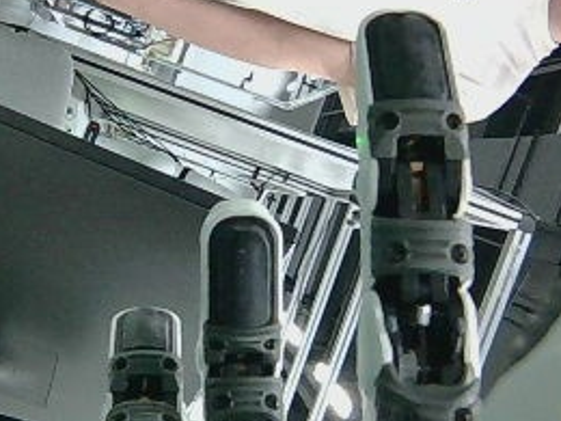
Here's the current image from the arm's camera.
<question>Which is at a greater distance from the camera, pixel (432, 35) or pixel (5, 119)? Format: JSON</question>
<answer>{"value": "pixel (5, 119)"}</answer>
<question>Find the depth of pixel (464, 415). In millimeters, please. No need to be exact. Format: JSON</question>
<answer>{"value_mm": 173}</answer>
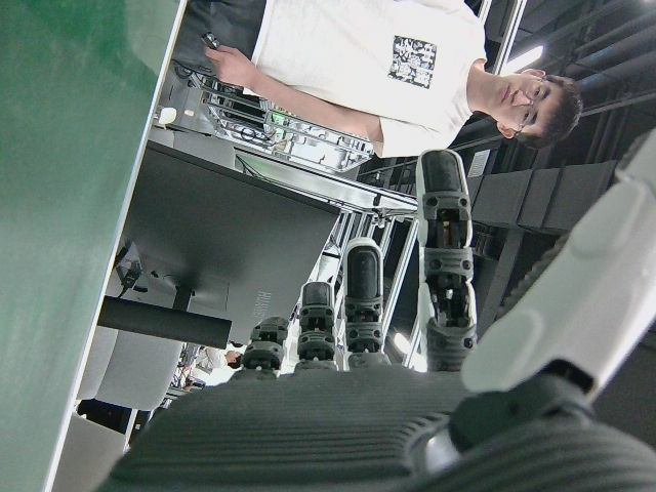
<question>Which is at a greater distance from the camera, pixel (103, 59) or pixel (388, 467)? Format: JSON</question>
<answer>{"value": "pixel (103, 59)"}</answer>
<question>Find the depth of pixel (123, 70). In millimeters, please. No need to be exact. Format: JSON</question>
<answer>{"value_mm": 173}</answer>
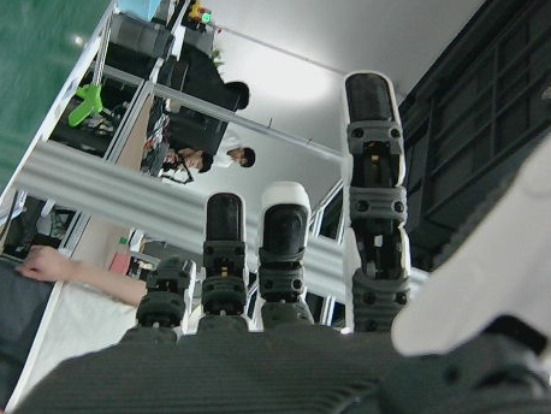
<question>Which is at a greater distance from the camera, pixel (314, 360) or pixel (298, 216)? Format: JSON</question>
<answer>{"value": "pixel (298, 216)"}</answer>
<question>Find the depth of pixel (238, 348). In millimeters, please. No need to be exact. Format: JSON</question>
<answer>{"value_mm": 90}</answer>
